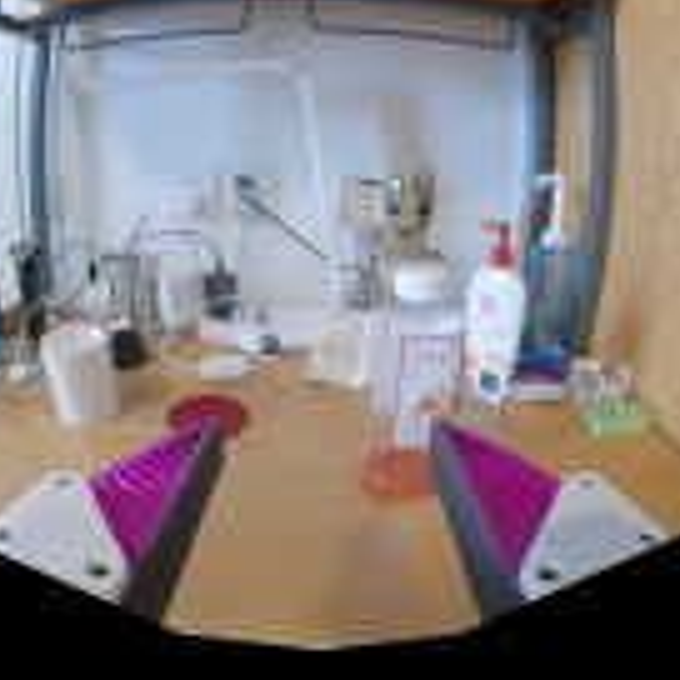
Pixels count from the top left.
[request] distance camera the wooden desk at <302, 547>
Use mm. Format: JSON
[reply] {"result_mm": 294}
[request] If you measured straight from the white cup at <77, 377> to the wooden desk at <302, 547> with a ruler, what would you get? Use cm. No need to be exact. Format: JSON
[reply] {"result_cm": 26}
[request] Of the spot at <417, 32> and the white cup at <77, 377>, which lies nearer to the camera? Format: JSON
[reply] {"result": "white cup at <77, 377>"}
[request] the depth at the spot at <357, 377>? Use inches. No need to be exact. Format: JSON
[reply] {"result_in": 20}
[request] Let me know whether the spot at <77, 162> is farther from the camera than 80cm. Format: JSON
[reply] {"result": false}
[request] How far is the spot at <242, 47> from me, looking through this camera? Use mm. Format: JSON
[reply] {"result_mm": 545}
